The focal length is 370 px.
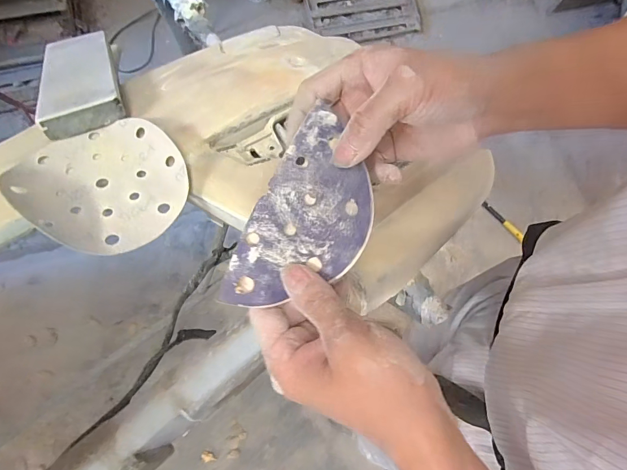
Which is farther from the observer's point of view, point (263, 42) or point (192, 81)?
point (263, 42)

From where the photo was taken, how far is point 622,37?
25.2 centimetres

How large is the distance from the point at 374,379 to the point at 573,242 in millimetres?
219

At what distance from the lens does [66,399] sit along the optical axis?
1265 mm

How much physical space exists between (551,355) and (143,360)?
133.8 cm

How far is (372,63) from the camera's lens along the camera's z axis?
0.805ft

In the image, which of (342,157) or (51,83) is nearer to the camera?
(342,157)

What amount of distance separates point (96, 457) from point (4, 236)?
18.6cm

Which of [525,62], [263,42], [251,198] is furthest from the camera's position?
[263,42]

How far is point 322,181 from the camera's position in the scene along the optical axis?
9.53 inches

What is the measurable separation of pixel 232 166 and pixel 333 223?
161 millimetres

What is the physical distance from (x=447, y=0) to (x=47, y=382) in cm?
229.7

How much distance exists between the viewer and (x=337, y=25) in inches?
67.44

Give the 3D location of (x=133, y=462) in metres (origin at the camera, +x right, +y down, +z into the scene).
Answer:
(-0.121, 0.153, 0.253)

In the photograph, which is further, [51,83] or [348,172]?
[51,83]

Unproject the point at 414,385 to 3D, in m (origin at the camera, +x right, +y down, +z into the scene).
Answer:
(0.054, 0.079, 0.197)

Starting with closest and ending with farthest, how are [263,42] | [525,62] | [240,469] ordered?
[525,62] → [263,42] → [240,469]

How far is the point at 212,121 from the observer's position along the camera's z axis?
14.63 inches

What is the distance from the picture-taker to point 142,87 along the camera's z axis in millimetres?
399

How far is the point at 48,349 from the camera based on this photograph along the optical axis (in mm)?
1284

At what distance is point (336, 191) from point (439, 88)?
3.42 inches

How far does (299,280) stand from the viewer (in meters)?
0.23

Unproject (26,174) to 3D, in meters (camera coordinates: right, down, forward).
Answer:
(-0.241, -0.051, 0.313)
